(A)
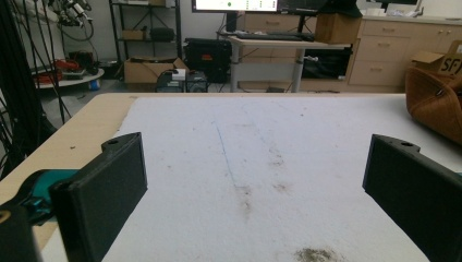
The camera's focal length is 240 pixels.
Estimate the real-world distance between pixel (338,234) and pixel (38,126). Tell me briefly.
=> Estimated: 1.246m.
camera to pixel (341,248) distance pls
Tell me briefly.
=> Roughly 0.182m from the viewpoint.
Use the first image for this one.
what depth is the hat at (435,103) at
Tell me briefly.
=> 0.371m or so.
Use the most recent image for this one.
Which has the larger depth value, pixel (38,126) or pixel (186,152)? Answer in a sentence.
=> My answer is pixel (38,126).
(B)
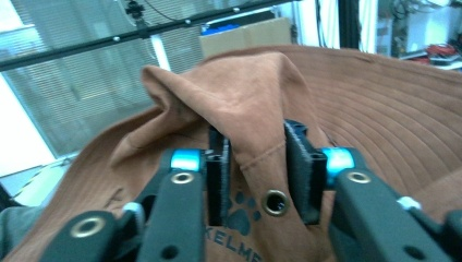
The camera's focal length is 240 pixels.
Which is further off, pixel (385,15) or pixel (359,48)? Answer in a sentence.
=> That's pixel (385,15).
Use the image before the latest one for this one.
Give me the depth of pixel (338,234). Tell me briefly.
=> 0.194m from the camera.
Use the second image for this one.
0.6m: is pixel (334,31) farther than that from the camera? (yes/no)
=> Yes.
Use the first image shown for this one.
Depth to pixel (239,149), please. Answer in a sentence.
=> Pixel (239,149) sits about 0.312m away.
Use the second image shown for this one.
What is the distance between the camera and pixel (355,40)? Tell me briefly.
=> Approximately 1.305m.
